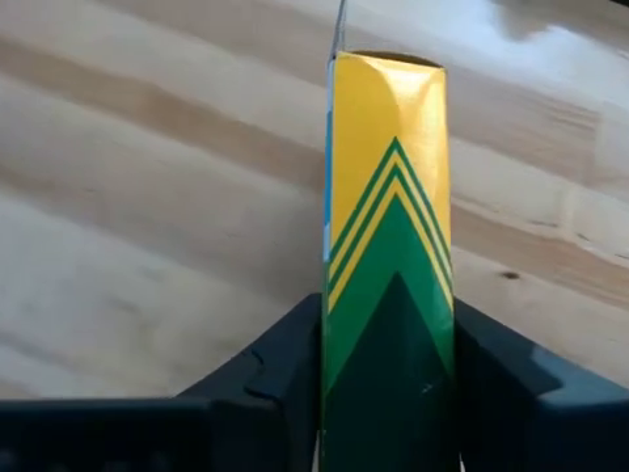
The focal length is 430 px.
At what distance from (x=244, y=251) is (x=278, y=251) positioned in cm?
1.3

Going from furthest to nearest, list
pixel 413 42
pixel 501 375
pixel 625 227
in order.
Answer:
pixel 413 42
pixel 625 227
pixel 501 375

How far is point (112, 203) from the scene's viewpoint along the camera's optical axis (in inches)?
6.53

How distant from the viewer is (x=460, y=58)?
0.599 feet

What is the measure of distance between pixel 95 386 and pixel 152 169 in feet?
0.26

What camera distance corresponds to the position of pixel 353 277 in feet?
0.26

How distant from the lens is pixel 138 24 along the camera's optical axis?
0.19 m

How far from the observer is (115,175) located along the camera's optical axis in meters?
0.17

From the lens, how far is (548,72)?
181 mm

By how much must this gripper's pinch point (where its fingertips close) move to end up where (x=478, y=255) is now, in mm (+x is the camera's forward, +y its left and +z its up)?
(52, -45, 12)

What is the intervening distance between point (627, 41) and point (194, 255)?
0.701ft

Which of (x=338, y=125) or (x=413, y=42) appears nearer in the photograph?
(x=338, y=125)

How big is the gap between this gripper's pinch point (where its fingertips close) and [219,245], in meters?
0.08

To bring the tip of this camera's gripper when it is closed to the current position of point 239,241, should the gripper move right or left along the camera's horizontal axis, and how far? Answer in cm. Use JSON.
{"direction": "left", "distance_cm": 4.6}

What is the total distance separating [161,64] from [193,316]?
105mm

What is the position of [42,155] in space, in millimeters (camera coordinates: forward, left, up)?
(171, 105, 31)

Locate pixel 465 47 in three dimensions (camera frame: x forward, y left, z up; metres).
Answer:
(0.184, -0.067, 0.083)

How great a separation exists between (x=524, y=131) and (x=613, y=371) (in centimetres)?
10.0

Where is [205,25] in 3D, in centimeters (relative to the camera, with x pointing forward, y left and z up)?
(18.6, 4.7, 9.1)

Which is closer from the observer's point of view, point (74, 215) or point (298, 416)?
point (298, 416)

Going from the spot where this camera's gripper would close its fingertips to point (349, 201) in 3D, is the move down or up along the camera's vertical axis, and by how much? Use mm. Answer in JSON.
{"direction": "up", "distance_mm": 26}

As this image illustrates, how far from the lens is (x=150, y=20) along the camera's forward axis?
187 millimetres

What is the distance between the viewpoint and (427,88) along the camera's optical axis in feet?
0.28

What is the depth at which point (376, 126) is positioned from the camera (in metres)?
0.08

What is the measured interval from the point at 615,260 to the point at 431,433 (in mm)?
132

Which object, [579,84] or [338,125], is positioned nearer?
[338,125]

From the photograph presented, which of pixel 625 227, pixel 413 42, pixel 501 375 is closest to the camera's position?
pixel 501 375
